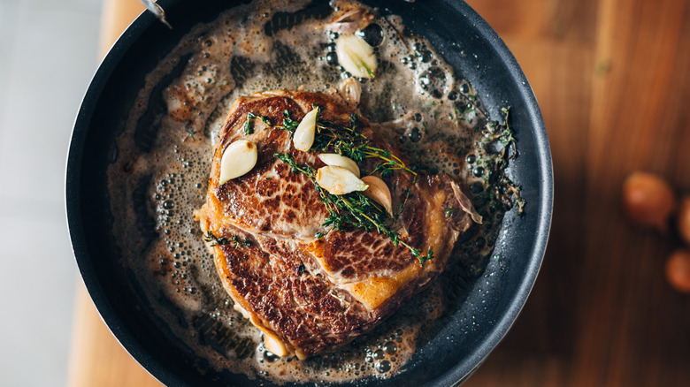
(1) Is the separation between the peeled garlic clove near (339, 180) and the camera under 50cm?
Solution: yes
